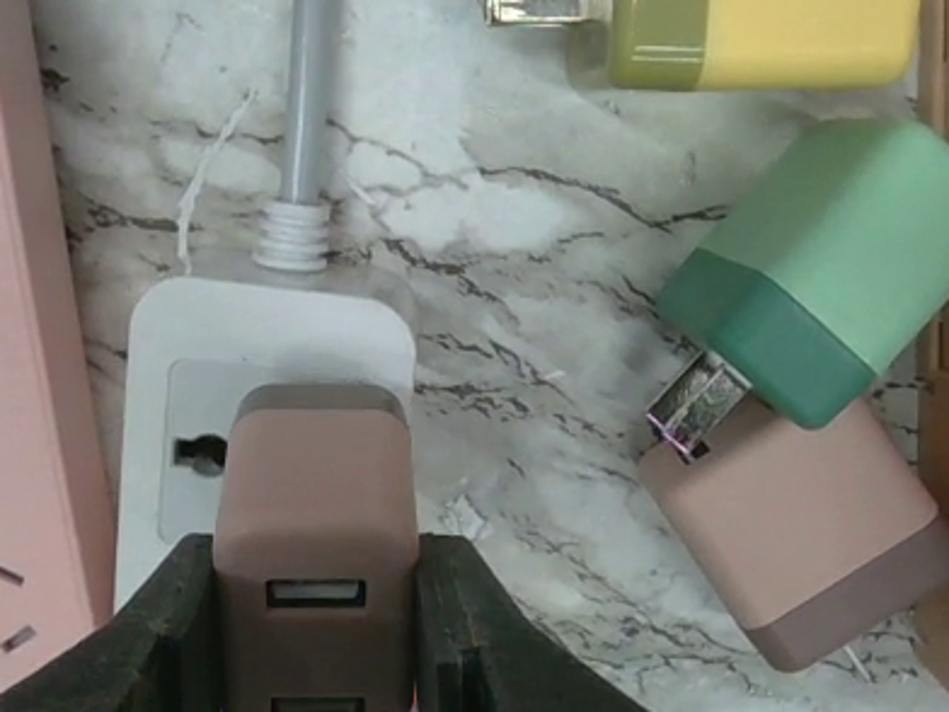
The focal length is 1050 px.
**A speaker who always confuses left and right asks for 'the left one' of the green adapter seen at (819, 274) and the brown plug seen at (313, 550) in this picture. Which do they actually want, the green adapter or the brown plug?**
The green adapter

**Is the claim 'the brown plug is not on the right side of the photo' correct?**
Yes

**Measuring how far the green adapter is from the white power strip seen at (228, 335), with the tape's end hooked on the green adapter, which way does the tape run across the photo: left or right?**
Left

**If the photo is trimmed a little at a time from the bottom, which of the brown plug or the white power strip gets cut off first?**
The brown plug

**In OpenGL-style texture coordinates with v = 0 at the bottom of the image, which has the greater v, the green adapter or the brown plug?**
The green adapter

